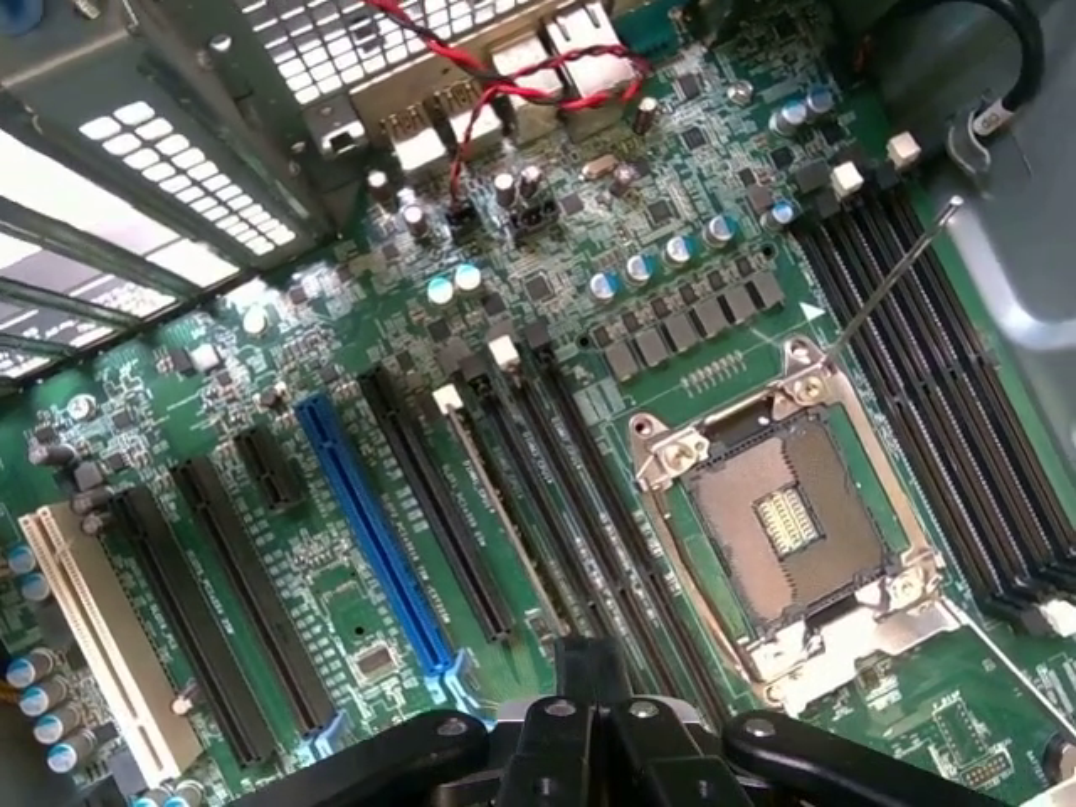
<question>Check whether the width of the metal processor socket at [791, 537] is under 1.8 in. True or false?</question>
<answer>False</answer>
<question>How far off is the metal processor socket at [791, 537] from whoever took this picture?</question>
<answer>Roughly 210 mm</answer>
